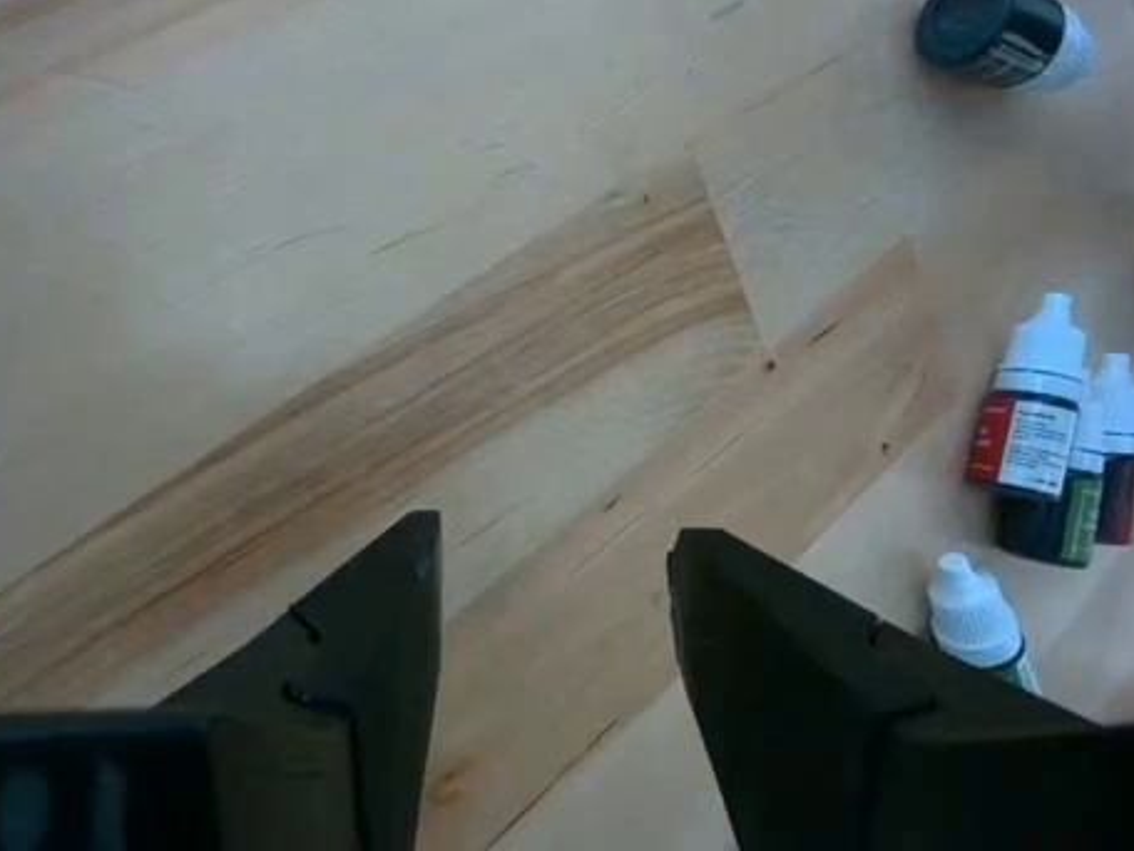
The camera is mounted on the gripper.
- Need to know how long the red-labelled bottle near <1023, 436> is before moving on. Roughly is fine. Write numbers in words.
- five centimetres
